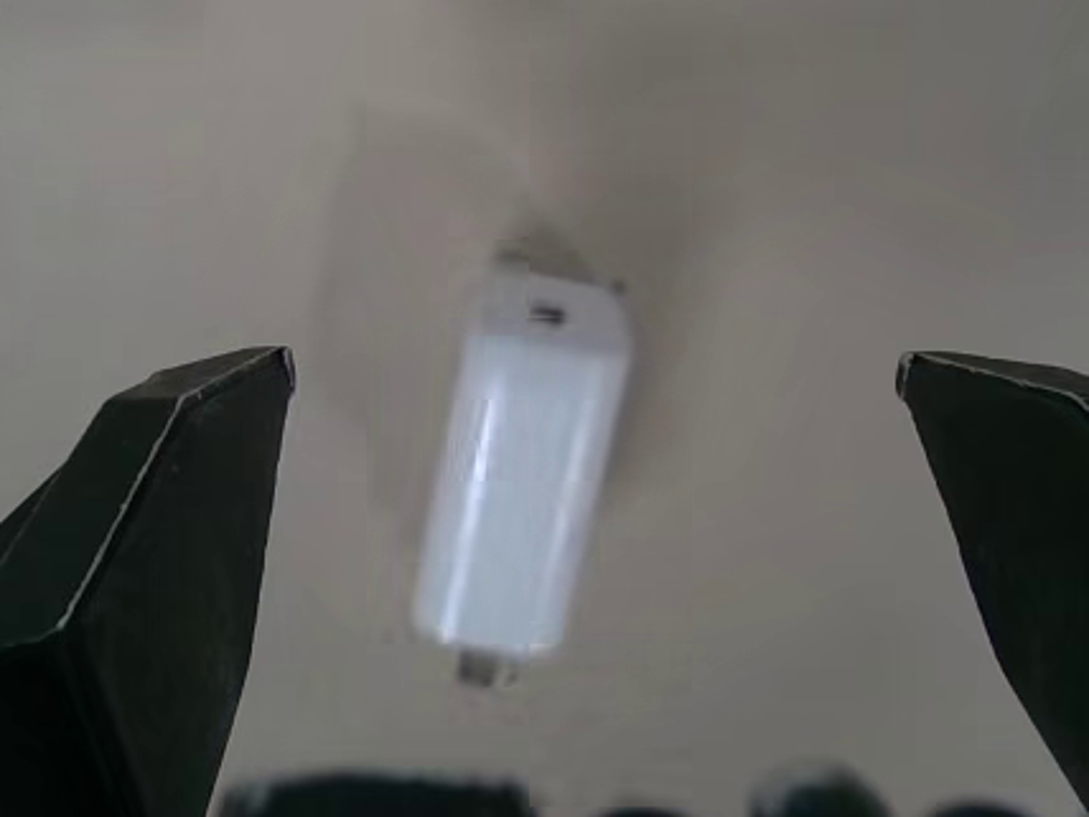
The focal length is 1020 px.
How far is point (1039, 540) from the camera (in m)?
0.080
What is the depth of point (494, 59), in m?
0.174
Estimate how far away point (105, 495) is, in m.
0.067
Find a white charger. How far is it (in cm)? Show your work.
Pixel: (548, 339)
Opposite edges: (440, 460), (596, 496)
Apparent size = sqrt((596 - 440)^2 + (496 - 460)^2) = 160 px
Physical size ≈ 2.5 cm
Distance from the camera = focal length * physical size / apparent size = 1020 * 2.5 / 160 = 15.9 cm
